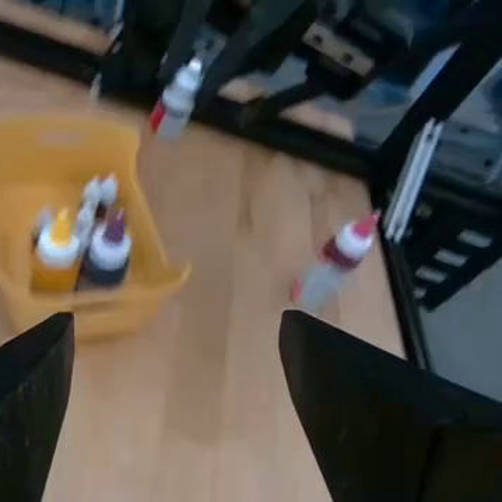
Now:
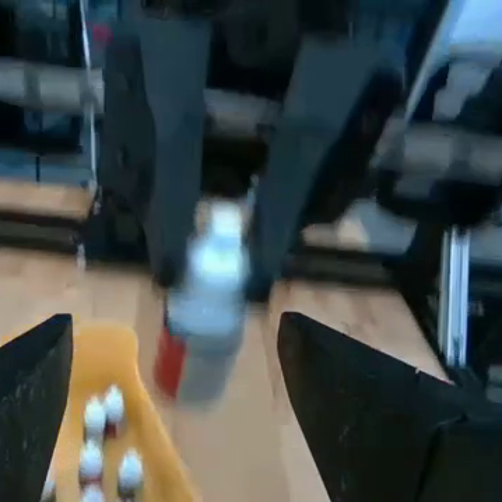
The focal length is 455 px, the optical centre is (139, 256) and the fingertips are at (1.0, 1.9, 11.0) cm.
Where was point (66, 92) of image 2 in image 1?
out of view
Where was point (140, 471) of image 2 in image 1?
[126, 242]
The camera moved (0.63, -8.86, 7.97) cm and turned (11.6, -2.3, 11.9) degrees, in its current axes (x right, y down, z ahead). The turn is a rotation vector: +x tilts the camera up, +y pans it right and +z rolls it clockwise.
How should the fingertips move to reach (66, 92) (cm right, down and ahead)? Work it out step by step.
Match in image 1: out of view, so can't triangulate
Depth by eye ≈ 15.5 cm
Right of the camera = (x - centre x) * depth / focal length = (66 - 139) * 15.5 / 455 = -2.5 cm
Down from the camera = (y - centre y) * depth / focal length = (92 - 256) * 15.5 / 455 = -5.6 cm
Offset = (right, down, depth) - fingertips = (-2.5, -5.6, 15.5) - (1.0, 1.9, 11.0) = (-3.5, -7.5, 4.5) cm
Between the fingers? no
